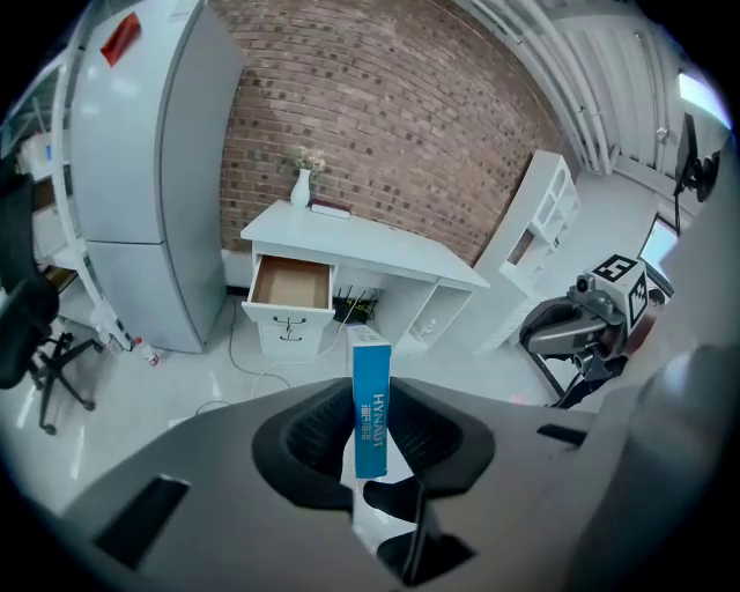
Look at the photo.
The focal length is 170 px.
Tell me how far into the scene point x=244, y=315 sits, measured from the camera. 1.200m.
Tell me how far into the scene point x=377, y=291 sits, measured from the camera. 1.597m.
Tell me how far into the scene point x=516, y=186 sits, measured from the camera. 1.401m.
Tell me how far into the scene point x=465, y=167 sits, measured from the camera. 1.183m.
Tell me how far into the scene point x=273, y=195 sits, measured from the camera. 0.994m.
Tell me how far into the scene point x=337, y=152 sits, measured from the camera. 0.926m.
